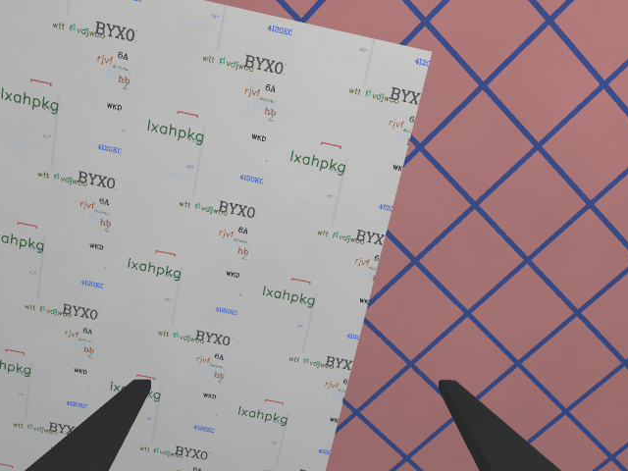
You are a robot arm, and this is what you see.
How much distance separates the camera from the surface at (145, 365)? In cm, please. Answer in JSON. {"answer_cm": 26.9}
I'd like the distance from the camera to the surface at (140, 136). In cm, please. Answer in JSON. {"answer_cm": 24.3}
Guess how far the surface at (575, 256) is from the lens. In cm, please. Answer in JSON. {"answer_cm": 26.1}
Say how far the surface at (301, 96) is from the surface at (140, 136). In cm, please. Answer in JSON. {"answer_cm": 8.1}
